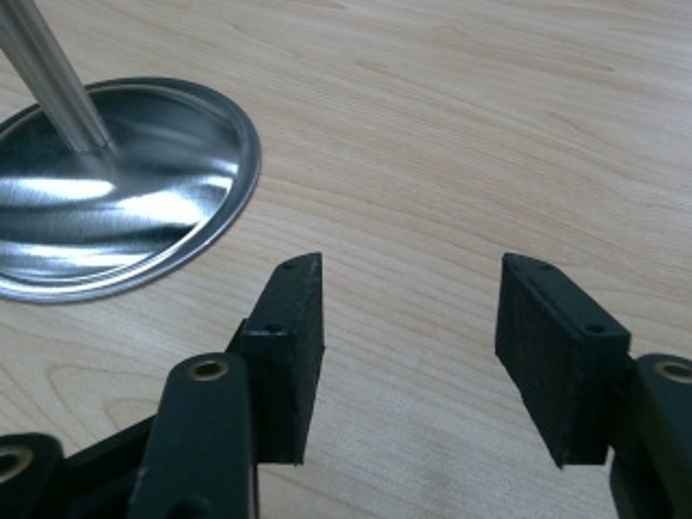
(1) How far is point x=682, y=476 from me, looking through this camera, in mm?
Solution: About 50 mm.
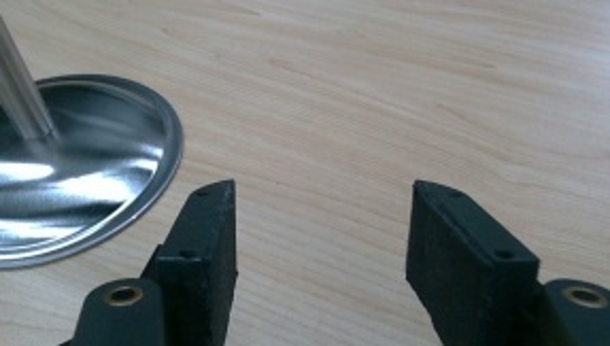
(2) How far is point x=66, y=302 from me, looking through this camera, in mm?
Solution: About 193 mm.
